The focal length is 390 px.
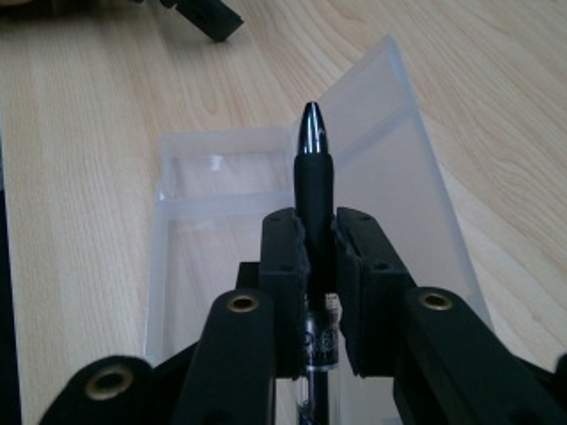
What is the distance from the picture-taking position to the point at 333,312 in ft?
0.32

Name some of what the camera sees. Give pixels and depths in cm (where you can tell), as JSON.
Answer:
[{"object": "clear plastic box", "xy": [220, 213]}, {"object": "black pen", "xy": [314, 186], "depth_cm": 9.9}]

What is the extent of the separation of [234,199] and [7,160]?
0.14 meters

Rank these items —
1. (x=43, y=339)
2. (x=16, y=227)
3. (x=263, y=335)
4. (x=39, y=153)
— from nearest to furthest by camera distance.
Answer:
(x=263, y=335)
(x=43, y=339)
(x=16, y=227)
(x=39, y=153)

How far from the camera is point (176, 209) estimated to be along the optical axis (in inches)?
8.18

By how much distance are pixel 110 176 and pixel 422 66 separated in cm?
21.7

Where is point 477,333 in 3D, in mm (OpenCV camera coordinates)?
(32, 20, 62)

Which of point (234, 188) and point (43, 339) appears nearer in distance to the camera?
point (43, 339)

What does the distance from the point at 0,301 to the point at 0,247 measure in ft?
0.15

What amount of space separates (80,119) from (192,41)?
95mm

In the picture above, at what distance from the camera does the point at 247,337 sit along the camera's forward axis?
0.204 ft

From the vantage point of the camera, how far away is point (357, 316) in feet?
0.26

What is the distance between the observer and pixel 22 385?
167 mm

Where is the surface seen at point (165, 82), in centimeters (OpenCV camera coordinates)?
(-7.8, -8.6, 25.4)

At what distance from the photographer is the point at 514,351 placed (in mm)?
179

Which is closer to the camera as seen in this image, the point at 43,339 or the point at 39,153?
the point at 43,339

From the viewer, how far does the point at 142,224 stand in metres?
0.20

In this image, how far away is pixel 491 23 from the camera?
29.0 cm
